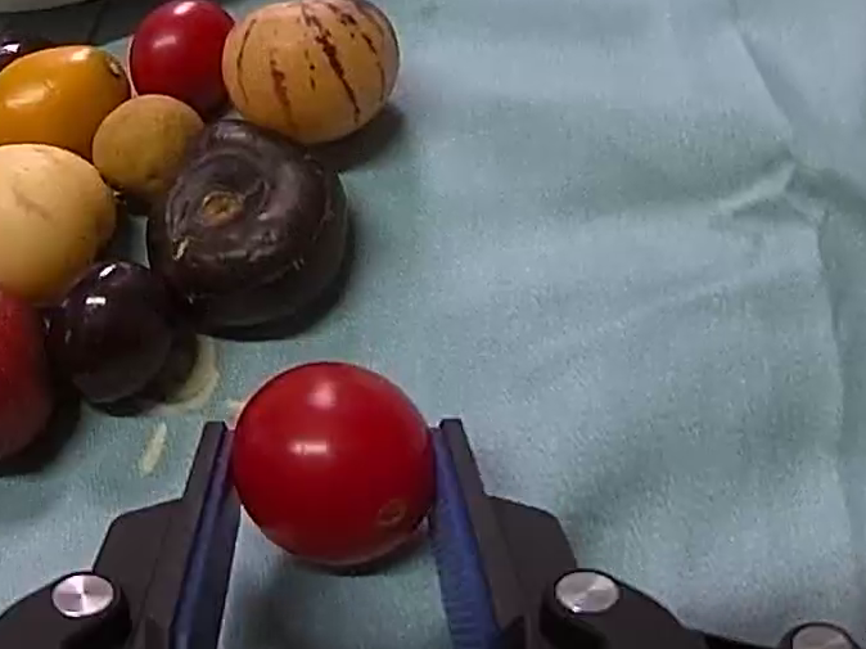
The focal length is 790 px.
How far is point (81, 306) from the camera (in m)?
0.152
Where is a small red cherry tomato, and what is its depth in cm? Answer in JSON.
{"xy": [330, 447], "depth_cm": 10.2}
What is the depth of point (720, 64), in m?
0.174
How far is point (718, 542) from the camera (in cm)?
11.2
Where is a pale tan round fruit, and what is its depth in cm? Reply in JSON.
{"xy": [309, 70], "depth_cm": 16.8}
